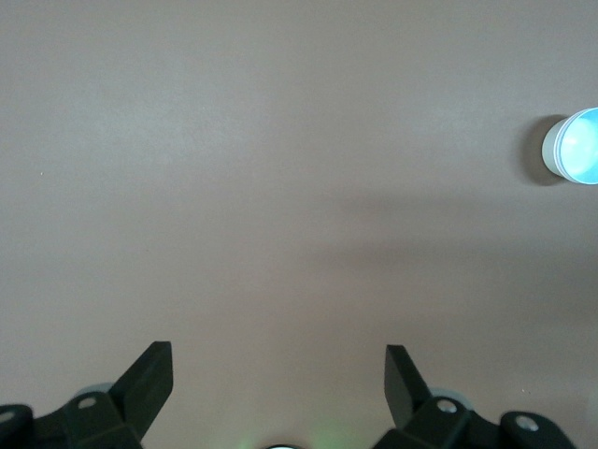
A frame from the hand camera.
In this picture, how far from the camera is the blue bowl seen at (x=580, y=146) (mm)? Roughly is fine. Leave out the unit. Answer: 586
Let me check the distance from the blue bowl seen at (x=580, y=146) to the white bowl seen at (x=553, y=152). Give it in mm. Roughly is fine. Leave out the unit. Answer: 47
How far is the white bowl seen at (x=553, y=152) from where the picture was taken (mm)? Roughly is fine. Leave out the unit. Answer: 584
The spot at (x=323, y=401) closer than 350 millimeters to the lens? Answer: no
